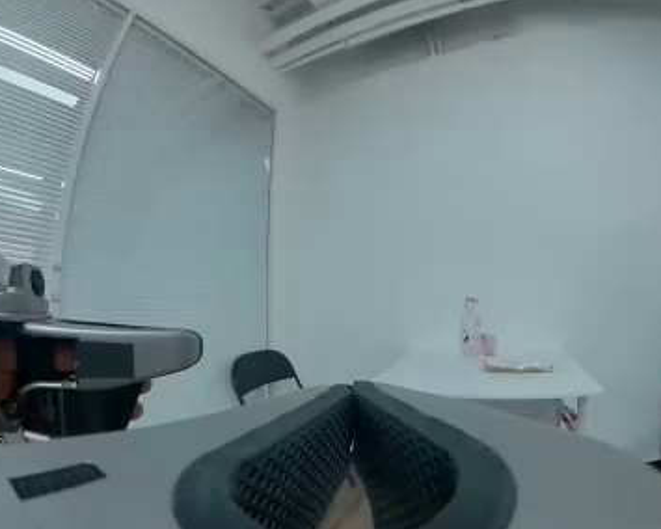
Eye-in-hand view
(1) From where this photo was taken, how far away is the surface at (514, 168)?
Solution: around 128.9 centimeters
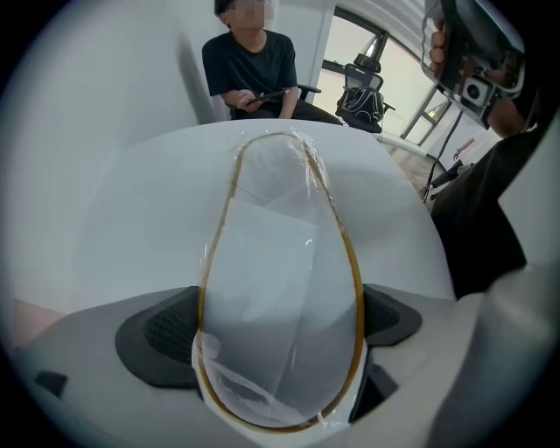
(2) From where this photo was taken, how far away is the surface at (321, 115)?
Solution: around 65.7 centimeters
